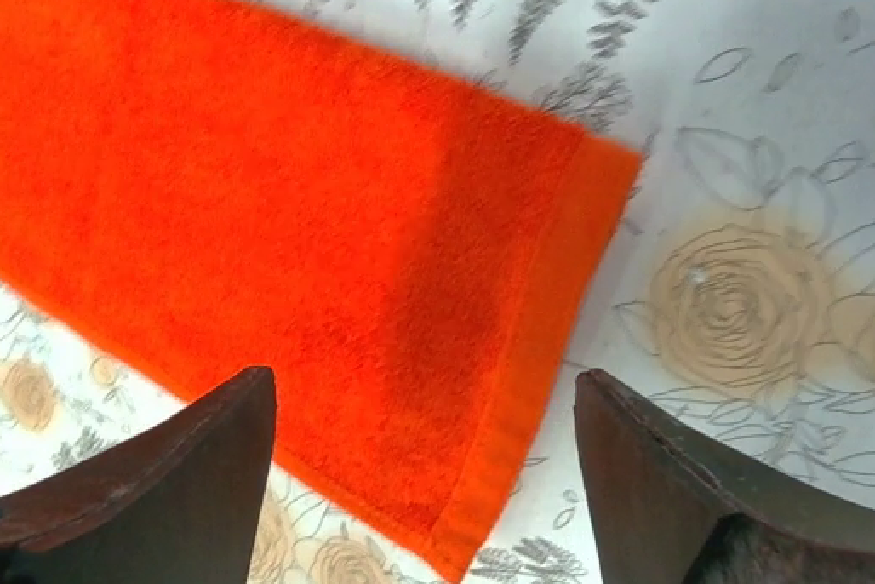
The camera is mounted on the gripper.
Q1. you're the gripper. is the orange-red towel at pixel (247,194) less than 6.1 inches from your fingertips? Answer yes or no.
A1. yes

